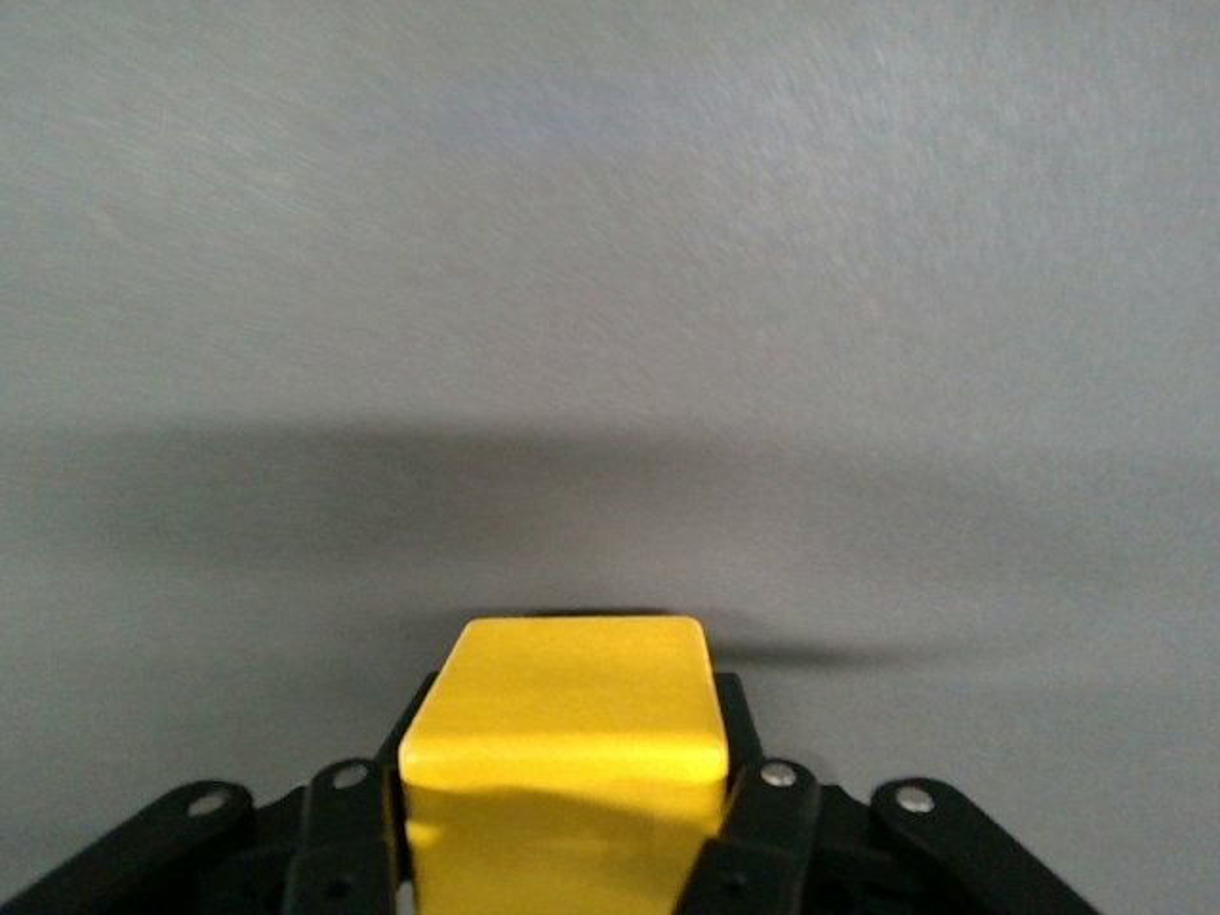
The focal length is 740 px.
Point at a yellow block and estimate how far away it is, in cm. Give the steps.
Position in the image: (565, 748)
Edges: (401, 765), (727, 765)
Size in pixels = 727 - 401 = 326 px
Physical size ≈ 4.8 cm
Distance from the camera = focal length * physical size / size in pixels = 740 * 4.8 / 326 = 10.9 cm
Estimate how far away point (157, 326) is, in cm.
15.5
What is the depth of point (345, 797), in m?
0.11
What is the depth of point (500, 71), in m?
0.15
